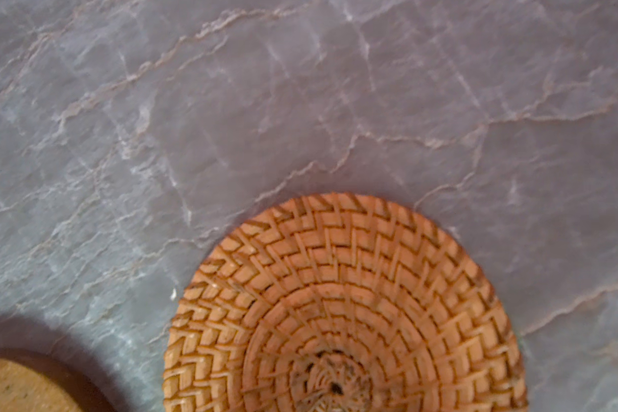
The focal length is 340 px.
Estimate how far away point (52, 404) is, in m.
0.106
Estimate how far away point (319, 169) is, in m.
0.110
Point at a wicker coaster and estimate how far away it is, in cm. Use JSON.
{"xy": [344, 297], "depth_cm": 10.1}
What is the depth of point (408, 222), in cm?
10.1
